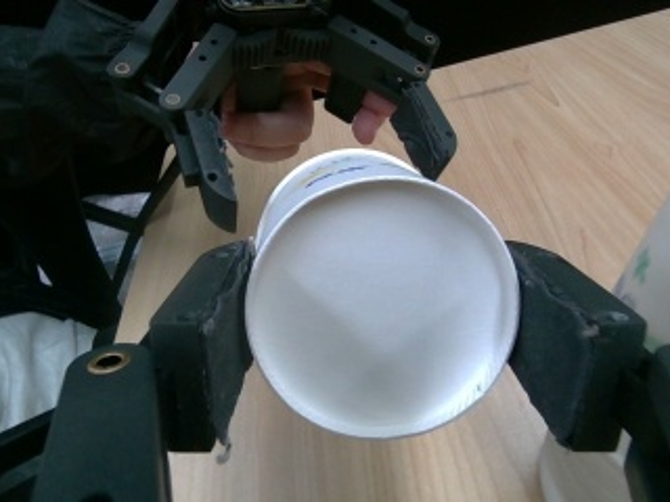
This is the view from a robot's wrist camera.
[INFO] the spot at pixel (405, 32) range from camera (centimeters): 19
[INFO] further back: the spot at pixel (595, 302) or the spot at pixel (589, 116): spot at pixel (589, 116)
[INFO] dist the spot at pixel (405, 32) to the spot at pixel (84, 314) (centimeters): 39
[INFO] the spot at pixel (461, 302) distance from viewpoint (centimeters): 9
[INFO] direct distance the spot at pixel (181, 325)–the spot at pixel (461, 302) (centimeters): 5
